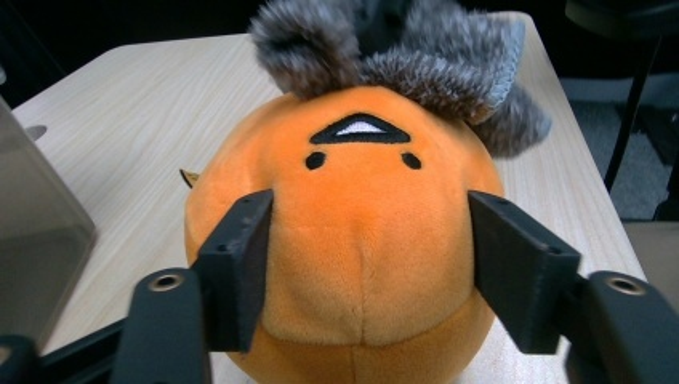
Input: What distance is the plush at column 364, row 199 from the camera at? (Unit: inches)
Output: That's 3.2 in.
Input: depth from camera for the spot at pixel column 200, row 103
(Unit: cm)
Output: Roughly 35.6 cm from the viewpoint.
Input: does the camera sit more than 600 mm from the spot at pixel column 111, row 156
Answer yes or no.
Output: No
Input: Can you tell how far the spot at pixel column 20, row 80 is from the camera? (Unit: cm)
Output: The depth is 136.3 cm.
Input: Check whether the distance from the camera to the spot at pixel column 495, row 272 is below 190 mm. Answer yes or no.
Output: Yes
